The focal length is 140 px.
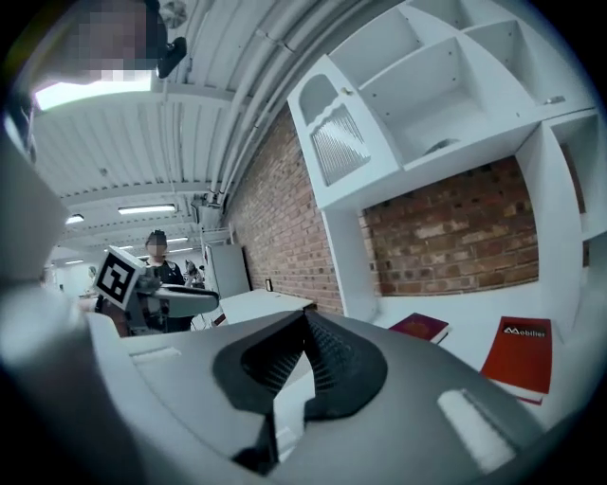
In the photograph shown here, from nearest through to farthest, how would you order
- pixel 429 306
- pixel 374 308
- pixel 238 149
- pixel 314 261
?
pixel 429 306, pixel 374 308, pixel 314 261, pixel 238 149

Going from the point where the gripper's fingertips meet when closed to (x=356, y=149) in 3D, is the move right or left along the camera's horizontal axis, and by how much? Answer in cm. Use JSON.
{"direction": "right", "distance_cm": 15.9}

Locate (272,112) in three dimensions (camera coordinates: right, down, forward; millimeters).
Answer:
(-332, -1281, 1143)

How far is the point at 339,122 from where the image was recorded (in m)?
0.401

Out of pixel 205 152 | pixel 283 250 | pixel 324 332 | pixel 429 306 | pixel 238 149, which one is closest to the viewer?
pixel 324 332

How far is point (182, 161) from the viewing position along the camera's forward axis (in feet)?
5.602

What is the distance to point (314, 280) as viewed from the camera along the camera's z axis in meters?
1.056

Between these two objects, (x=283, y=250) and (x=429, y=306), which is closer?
(x=429, y=306)

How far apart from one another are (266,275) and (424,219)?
1.677m

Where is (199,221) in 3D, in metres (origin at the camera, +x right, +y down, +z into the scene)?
(-2.836, -0.496, 3.322)

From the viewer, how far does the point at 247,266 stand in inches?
90.76

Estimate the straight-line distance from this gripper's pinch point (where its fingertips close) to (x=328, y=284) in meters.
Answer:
0.896

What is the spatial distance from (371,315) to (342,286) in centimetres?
25.5

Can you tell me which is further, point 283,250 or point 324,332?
point 283,250

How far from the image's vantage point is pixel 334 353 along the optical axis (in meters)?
0.071

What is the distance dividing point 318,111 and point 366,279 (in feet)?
2.420

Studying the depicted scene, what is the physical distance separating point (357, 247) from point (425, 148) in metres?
0.486

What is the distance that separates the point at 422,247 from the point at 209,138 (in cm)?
254.5

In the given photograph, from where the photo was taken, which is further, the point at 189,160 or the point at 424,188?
the point at 189,160

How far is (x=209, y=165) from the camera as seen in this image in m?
2.043

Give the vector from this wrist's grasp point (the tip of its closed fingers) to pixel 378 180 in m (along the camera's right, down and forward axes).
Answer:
(0.198, -0.208, 0.231)

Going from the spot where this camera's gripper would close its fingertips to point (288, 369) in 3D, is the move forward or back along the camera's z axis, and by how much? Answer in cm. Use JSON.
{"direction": "back", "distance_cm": 2.4}

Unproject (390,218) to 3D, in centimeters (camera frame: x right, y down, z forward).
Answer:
(38.7, -9.8, 60.1)

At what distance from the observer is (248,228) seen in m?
2.043

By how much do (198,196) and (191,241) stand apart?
2.454 metres

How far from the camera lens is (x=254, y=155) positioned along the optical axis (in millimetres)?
1652

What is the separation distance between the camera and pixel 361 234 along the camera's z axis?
0.646 metres
